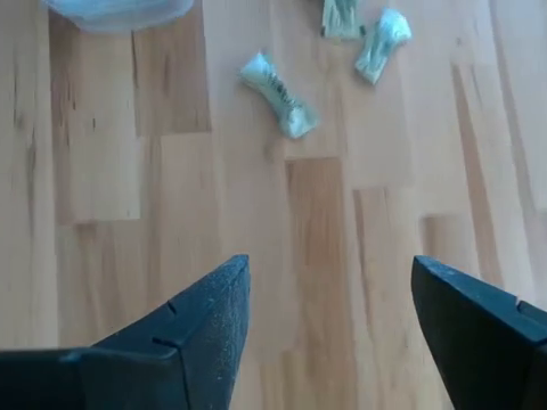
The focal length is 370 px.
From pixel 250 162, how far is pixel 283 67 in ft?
0.225

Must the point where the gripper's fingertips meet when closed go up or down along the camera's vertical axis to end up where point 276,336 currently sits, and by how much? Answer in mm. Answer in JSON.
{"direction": "down", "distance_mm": 61}

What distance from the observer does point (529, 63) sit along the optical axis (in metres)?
0.281

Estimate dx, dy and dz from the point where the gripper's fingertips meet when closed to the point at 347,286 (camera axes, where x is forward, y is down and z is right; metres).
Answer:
(0.126, 0.033, 0.029)

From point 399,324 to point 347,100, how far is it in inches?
6.06

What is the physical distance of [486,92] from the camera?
0.887 ft

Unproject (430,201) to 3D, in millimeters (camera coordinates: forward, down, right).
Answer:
(251, -3, 110)

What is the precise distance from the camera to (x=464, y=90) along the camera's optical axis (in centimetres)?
26.7

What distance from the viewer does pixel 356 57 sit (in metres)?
0.255

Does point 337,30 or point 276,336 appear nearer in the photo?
point 276,336

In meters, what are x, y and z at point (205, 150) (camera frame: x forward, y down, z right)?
(0.229, -0.033, -0.041)

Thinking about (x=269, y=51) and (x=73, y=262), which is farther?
(x=269, y=51)

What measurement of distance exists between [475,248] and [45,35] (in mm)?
306

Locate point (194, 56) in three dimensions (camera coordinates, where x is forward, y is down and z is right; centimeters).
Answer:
(23.5, -9.3, -4.9)

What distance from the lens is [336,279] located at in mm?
233

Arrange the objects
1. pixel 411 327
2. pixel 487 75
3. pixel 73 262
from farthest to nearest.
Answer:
pixel 487 75 > pixel 411 327 > pixel 73 262

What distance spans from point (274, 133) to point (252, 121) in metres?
0.016

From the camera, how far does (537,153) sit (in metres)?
0.272

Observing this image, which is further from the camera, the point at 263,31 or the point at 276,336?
the point at 263,31

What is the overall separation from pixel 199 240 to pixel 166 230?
0.78 inches

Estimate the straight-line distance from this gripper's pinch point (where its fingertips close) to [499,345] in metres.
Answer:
0.050

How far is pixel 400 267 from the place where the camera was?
0.242 m

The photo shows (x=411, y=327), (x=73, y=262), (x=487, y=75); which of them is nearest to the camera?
(x=73, y=262)

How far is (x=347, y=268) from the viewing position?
0.773 feet

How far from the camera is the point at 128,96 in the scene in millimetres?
225

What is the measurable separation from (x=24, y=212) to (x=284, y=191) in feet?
0.475

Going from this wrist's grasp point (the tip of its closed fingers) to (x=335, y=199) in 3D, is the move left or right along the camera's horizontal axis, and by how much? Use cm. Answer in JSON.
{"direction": "right", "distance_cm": 2.3}
